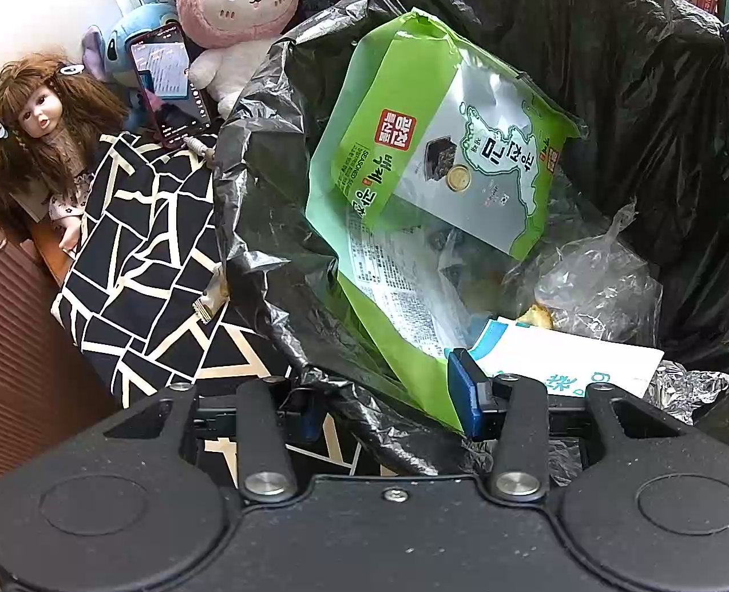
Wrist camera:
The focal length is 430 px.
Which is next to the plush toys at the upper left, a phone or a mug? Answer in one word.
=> Phone
Between the green seaweed packet seen at 455,164 and point 68,30, what's the distance?
=> The distance is about 0.588 m.
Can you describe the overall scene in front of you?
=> I'm looking down at a bin lined with a black plastic bag, which holds packaging such as a large green packet with Korean writing, clear plastic and some foil. To the left is a black cloth with white and cream geometric lines, with a doll, plush toys and a phone near it. My black gripper is at the bottom of the view.
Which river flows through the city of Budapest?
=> The Danube
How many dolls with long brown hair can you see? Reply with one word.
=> One
